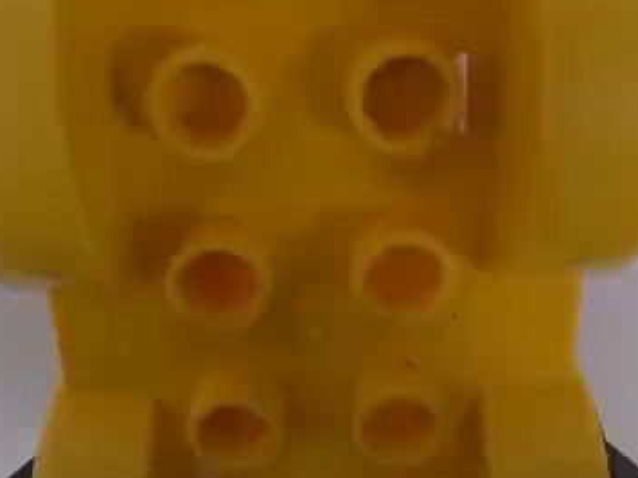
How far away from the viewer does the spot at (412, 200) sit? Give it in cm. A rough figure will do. Approximately 7 centimetres.
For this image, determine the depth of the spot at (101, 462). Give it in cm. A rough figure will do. Estimated at 7 centimetres.
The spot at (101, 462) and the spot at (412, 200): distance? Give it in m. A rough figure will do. Close to 0.04 metres.
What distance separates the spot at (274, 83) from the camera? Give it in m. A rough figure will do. It's 0.06 metres away.
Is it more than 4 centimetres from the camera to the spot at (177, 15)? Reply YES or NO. YES
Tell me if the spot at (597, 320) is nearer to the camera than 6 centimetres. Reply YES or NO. NO
